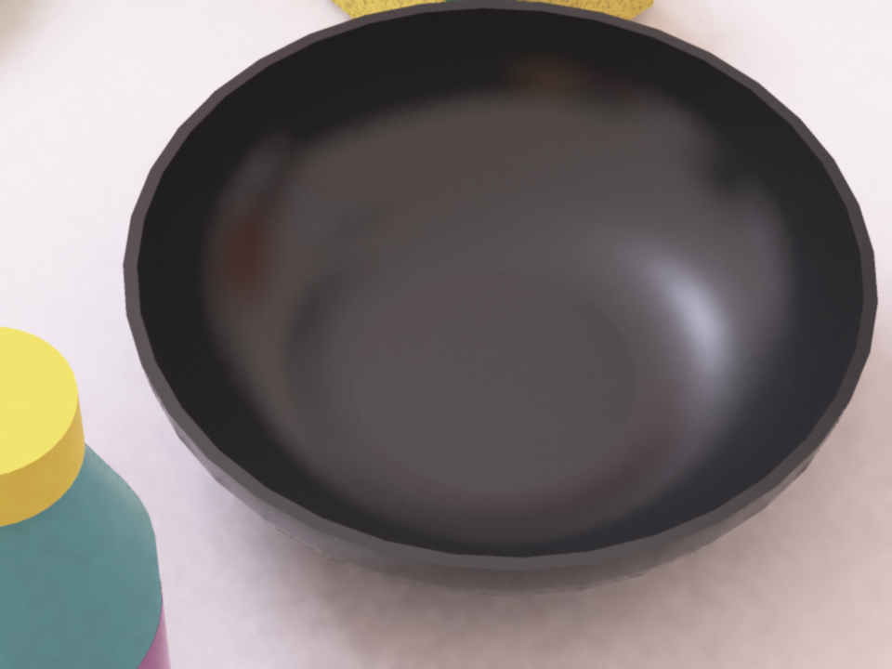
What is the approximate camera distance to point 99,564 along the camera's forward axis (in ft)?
1.383

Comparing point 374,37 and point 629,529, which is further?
point 374,37

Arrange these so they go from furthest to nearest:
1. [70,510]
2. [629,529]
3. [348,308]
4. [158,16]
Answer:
1. [158,16]
2. [348,308]
3. [629,529]
4. [70,510]

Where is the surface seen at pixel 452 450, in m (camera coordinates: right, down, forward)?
(0.001, 0.025, 0.572)

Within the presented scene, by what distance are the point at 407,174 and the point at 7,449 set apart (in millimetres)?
229

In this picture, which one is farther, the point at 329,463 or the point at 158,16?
the point at 158,16

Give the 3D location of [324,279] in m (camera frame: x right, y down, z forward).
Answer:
(-0.028, -0.013, 0.600)

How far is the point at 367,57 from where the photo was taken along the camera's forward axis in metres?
0.605

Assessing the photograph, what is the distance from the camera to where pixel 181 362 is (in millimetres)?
560

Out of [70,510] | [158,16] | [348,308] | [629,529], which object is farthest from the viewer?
[158,16]

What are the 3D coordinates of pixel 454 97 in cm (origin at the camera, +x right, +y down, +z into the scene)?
(0.2, -5.6, 61.3)

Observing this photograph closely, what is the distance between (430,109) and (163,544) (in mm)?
126

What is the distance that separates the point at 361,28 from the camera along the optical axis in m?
0.599

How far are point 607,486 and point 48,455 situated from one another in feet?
0.635

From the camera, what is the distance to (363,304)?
1.962ft

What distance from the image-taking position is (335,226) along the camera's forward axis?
1.986 ft

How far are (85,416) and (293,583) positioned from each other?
0.213 feet

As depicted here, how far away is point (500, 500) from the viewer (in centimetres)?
56.4

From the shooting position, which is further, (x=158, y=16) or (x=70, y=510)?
(x=158, y=16)

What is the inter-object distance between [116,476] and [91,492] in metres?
0.018

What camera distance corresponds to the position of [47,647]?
1.379 feet

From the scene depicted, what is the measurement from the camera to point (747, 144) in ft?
1.950
